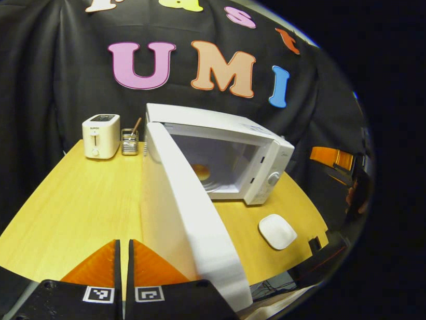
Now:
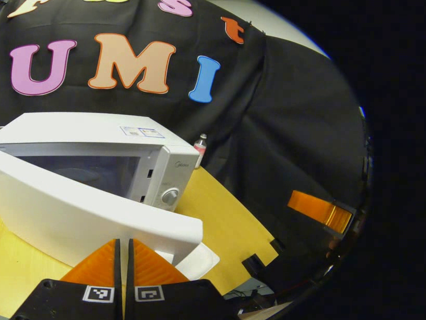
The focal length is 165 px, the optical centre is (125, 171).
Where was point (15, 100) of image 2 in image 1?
[118, 91]
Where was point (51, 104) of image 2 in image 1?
[156, 98]
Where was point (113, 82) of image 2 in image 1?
[212, 84]
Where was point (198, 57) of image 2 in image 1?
[273, 67]
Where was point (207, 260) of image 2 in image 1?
[289, 235]
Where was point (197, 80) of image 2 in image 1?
[275, 87]
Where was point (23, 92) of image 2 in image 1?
[128, 85]
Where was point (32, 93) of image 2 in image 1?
[138, 87]
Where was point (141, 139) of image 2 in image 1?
[258, 133]
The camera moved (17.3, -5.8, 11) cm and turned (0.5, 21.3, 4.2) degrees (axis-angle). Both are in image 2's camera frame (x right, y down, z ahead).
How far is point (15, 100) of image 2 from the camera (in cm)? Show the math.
In image 1: (118, 91)
Lens distortion: too large to triangulate
Depth by eye: about 55.8 cm
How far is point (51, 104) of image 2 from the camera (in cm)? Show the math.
In image 1: (156, 98)
Lens distortion: too large to triangulate
Depth by eye: about 60.2 cm
